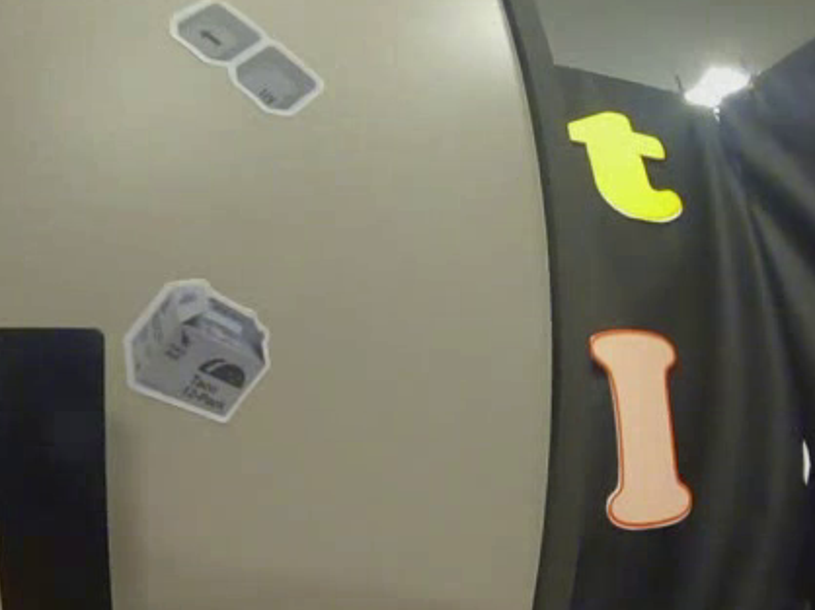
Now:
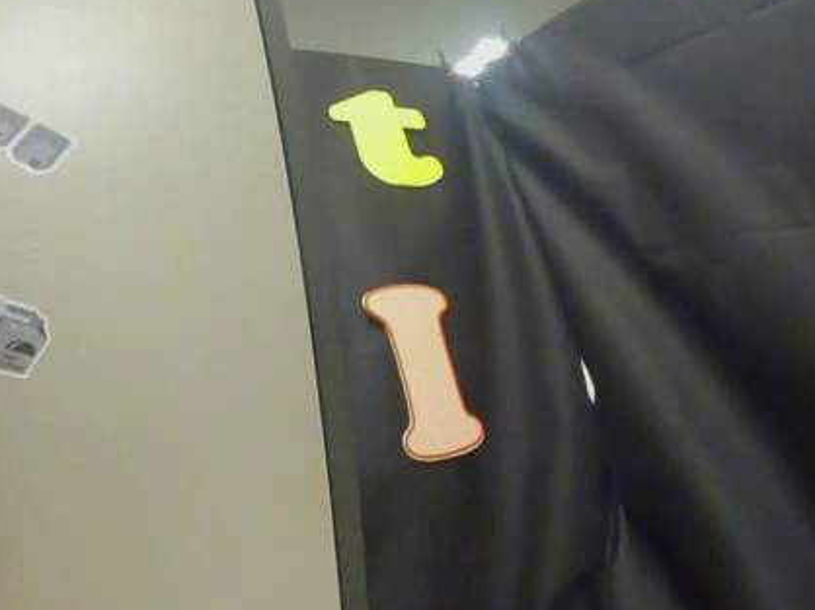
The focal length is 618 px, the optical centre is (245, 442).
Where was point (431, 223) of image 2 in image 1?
[667, 264]
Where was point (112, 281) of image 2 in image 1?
[338, 299]
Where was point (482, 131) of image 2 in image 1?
[723, 169]
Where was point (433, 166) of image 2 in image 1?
[672, 202]
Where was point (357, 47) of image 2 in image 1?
[594, 63]
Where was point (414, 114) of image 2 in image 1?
[652, 142]
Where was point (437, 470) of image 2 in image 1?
[637, 539]
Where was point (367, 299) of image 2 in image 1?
[595, 342]
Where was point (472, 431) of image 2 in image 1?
[680, 502]
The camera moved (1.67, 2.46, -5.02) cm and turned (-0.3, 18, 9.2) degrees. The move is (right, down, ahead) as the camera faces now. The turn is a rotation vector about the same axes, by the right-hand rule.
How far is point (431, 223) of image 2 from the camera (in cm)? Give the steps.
In image 1: (667, 264)
Lens distortion: too large to triangulate
Estimated depth ≈ 98.8 cm
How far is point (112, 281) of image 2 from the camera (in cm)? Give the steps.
In image 1: (338, 299)
Lens distortion: too large to triangulate
Estimated depth ≈ 32.2 cm
